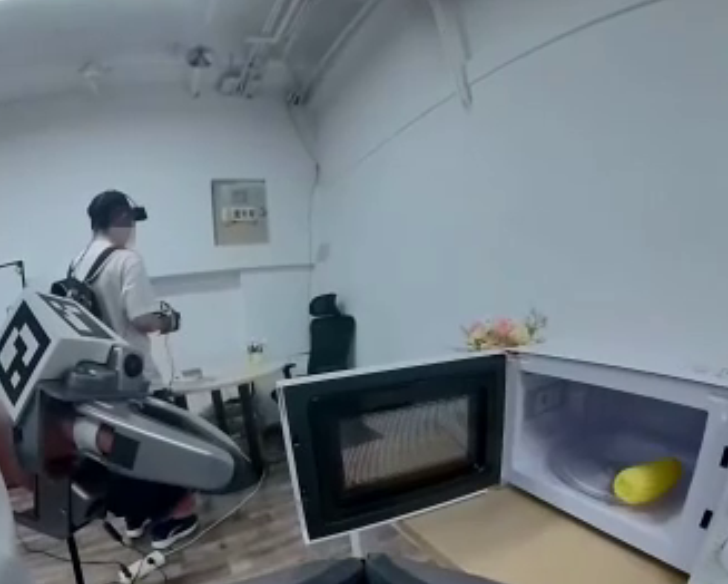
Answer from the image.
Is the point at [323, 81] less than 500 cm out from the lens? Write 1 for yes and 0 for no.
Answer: 1
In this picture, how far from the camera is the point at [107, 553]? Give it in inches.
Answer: Close to 41.8 in.
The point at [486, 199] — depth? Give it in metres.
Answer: It's 1.478 m away.
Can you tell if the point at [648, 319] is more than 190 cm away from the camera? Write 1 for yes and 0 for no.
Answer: 0
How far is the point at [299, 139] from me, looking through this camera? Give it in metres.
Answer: Somewhere near 2.912 m.
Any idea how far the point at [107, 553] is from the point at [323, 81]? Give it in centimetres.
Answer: Looks like 346.5 cm.
